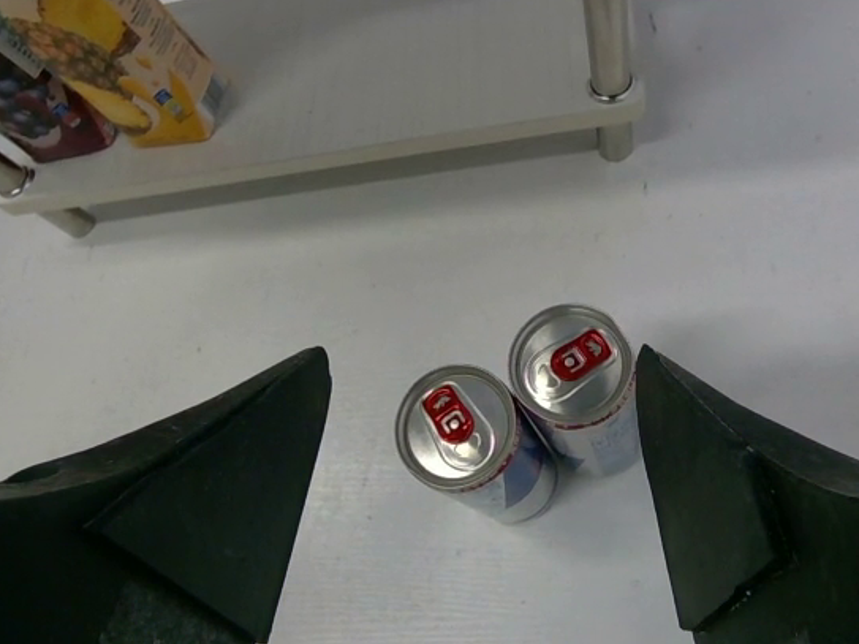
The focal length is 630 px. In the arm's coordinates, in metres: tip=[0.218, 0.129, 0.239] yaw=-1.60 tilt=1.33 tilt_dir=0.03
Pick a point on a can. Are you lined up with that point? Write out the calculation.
Can: at (469, 442)
Spot straight below the gripper: (592, 497)
Offset right in the picture ≈ -0.033 m
Offset up in the picture ≈ 0.006 m
Picture right, in the arm's axes = (cos(yaw), sin(yaw)) = (cos(-1.60), sin(-1.60)) = (-0.029, -1.000)
Picture up, in the arm's axes = (-sin(yaw), cos(yaw)) = (1.000, -0.029)
Move = offset right × picture right + offset up × picture up = -0.033 × (-0.029, -1.000) + 0.006 × (1.000, -0.029) = (0.007, 0.033) m
New position = tip + move = (0.218, 0.129) + (0.007, 0.033) = (0.225, 0.162) m
Distance to move = √(0.007² + 0.033²) = 0.034 m
Lined up (within 0.02 m)? 0.034 ≥ 0.02, so no
